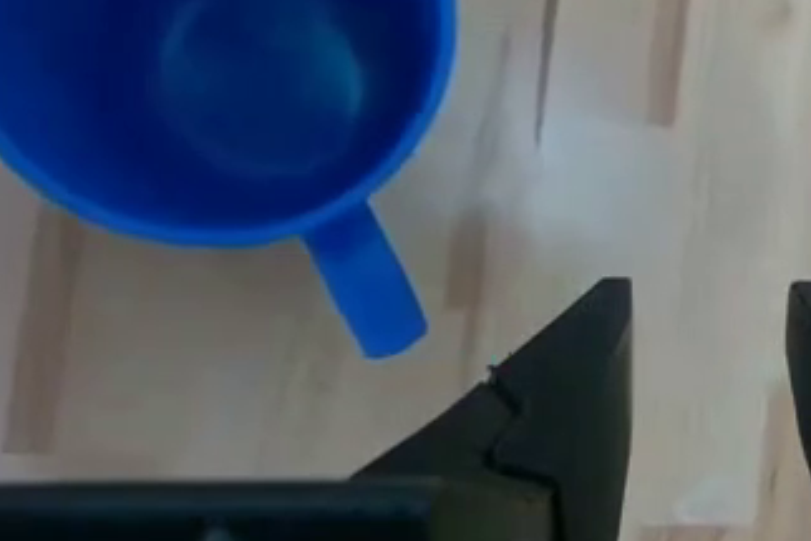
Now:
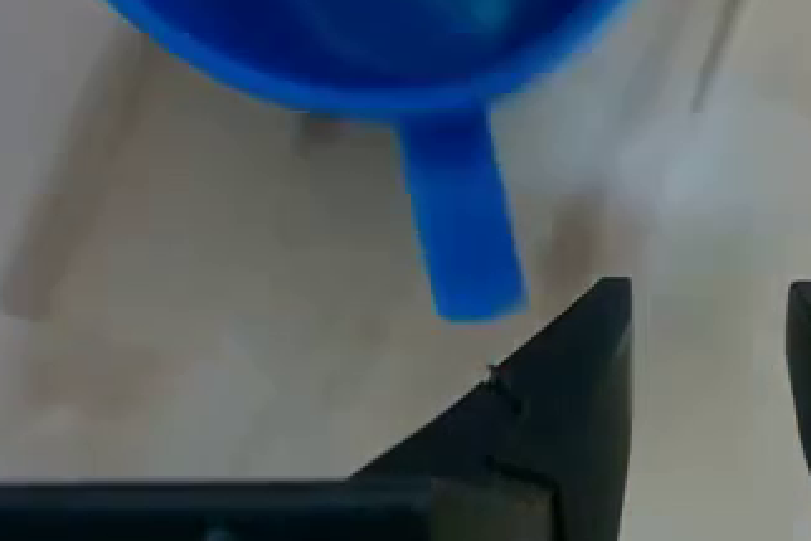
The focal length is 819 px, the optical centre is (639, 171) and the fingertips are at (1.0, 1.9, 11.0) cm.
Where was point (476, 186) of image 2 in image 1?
[371, 262]
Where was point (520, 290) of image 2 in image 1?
[424, 322]
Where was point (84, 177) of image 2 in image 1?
[51, 326]
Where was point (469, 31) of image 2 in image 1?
[338, 122]
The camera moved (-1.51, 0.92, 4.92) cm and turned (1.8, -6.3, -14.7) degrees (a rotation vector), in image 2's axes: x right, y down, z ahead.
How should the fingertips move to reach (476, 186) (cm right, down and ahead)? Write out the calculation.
Match in image 1: (371, 262)
Lens distortion: small
With the camera's turn undone = (371, 262) rotated by (-1.8, 6.3, 14.7) degrees = (449, 227)
Shift in y = 227 - 186 = 41 px
Pixels from centre = 227 - 171 = 56 px
Depth = (focal length * move down - pixels from centre * move ahead) / shift = (819 * 0.92 - 56 * 4.92) / 41 = (753.48 - 275.52) / 41 = 477.96 / 41 = 11.7 cm
Right of the camera = (x - centre x) * depth / focal length = (476 - 639) * 11.7 / 819 = -2.3 cm
Down from the camera = (y - centre y) * depth / focal length = (186 - 171) * 11.7 / 819 = 0.2 cm
Offset = (right, down, depth) - fingertips = (-2.3, 0.2, 11.7) - (1.0, 1.9, 11.0) = (-3.3, -1.7, 0.7) cm
Between the fingers? maybe
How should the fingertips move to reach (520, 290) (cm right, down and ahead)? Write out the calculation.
Match in image 1: (424, 322)
Lens distortion: small
With the camera's turn undone = (424, 322) rotated by (-1.8, 6.3, 14.7) degrees = (483, 297)
Shift in x = 483 - 520 = -37 px
Pixels from centre = 483 - 639 = -156 px
Depth = (focal length * move right - pixels from centre * move ahead) / shift = (819 * (-1.51) - (-156) * 4.92) / (-37) = (-1236.69 - (-767.52)) / (-37) = -469.17 / (-37) = 12.7 cm
Right of the camera = (x - centre x) * depth / focal length = (520 - 639) * 12.7 / 819 = -1.8 cm
Down from the camera = (y - centre y) * depth / focal length = (290 - 171) * 12.7 / 819 = 1.8 cm
Offset = (right, down, depth) - fingertips = (-1.8, 1.8, 12.7) - (1.0, 1.9, 11.0) = (-2.8, -0.1, 1.7) cm
Between the fingers? no
